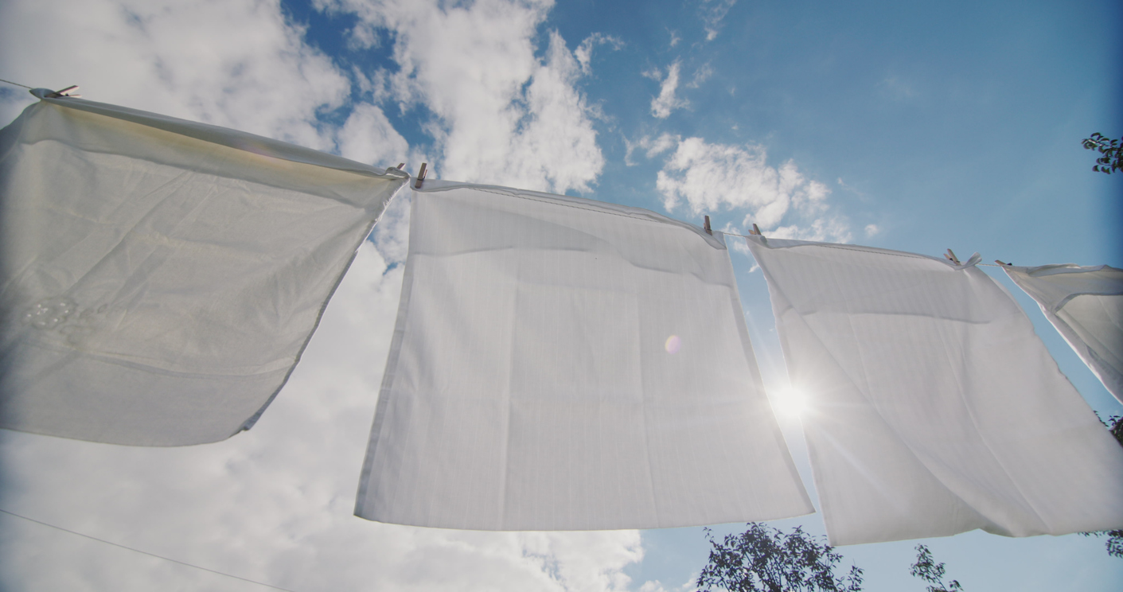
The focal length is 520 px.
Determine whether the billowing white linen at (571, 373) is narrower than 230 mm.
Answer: No
